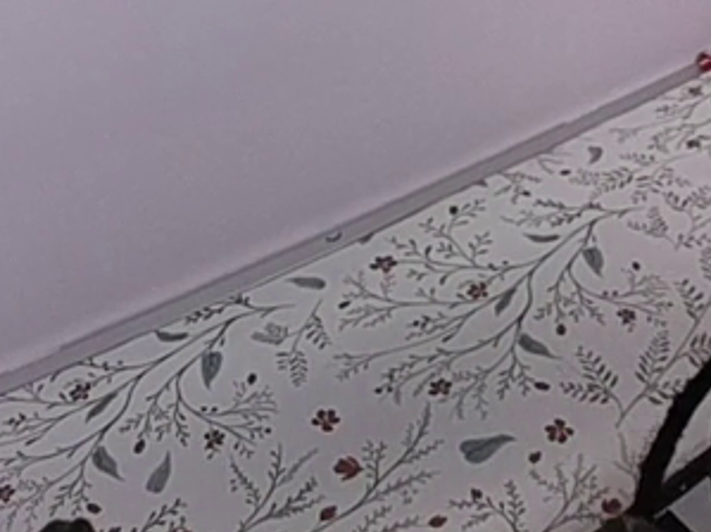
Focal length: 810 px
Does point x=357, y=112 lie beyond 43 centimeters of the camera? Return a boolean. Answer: true
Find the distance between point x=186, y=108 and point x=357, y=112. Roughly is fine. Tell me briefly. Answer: Best guess: 14 centimeters.
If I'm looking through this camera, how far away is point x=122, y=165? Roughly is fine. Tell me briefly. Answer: It's about 53 centimeters away.
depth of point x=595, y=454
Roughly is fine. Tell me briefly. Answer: The camera is 45 centimeters from point x=595, y=454.
